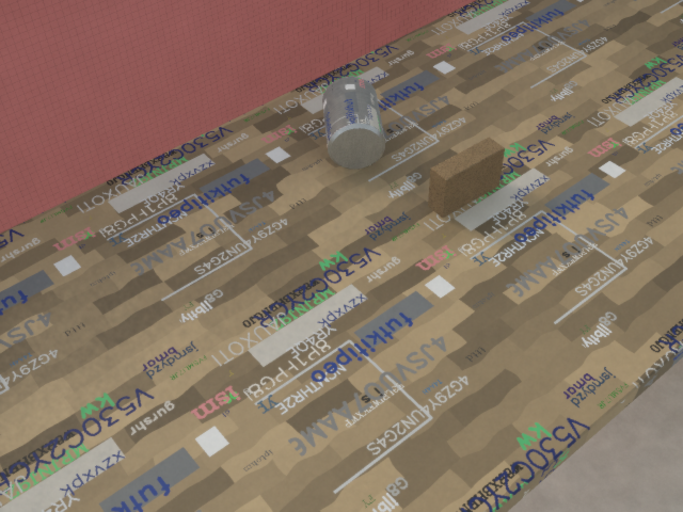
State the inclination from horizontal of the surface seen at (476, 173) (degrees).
90
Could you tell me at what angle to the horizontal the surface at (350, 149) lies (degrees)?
90
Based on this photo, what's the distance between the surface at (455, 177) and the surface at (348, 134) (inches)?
5.9
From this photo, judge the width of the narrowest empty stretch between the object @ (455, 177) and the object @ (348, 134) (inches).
3.5
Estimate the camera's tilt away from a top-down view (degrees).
43
